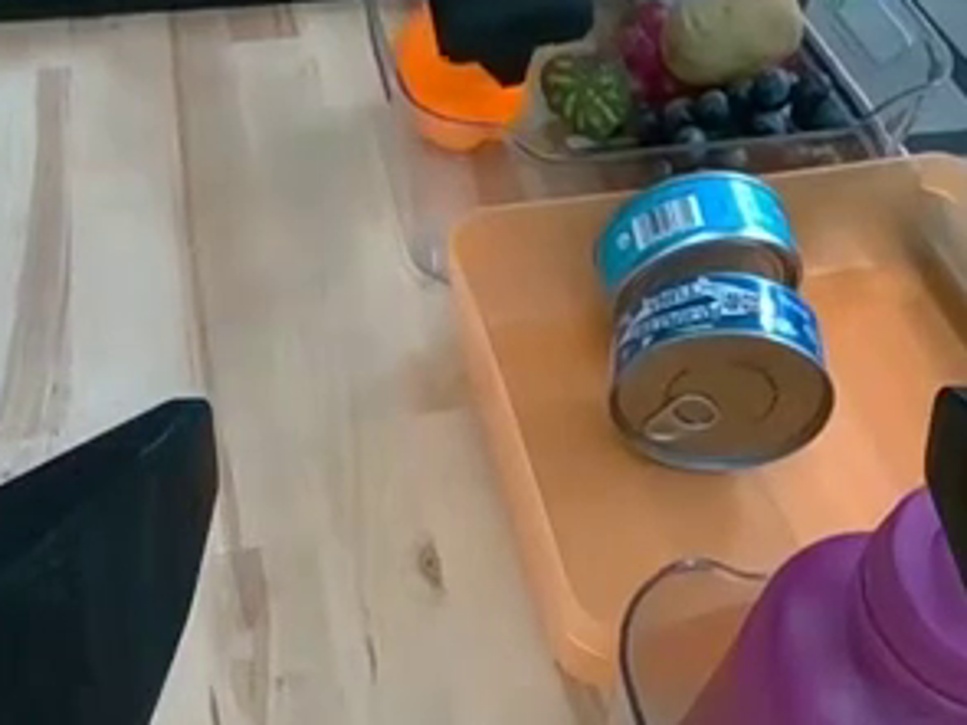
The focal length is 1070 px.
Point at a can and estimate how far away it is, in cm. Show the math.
Position in the image: (722, 395)
Edges: (614, 370), (827, 370)
Size in pixels = 827 - 614 = 213 px
Actual size ≈ 7.9 cm
Depth = focal length · actual size / size in pixels = 1070 · 7.9 / 213 = 39.7 cm
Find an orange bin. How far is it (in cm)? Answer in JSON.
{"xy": [948, 310], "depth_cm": 51.3}
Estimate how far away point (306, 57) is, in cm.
60.3
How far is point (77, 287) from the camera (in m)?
0.475
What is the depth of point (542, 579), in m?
0.371
